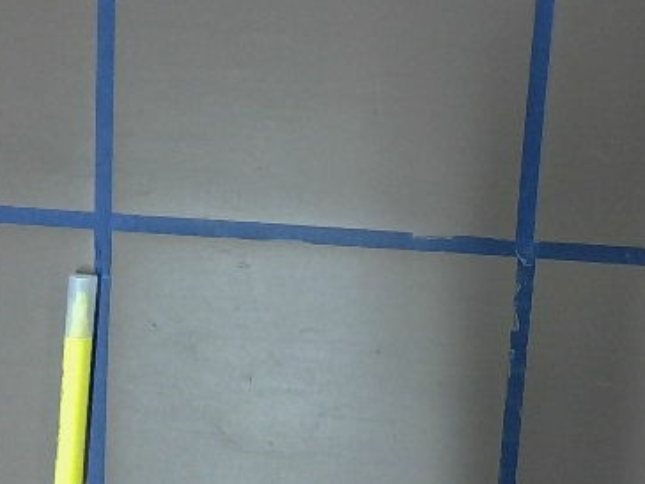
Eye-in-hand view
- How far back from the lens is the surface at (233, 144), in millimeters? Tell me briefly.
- Around 463 millimetres.
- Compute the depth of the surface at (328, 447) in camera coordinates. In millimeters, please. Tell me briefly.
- 487 millimetres.
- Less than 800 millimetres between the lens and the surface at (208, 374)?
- Yes
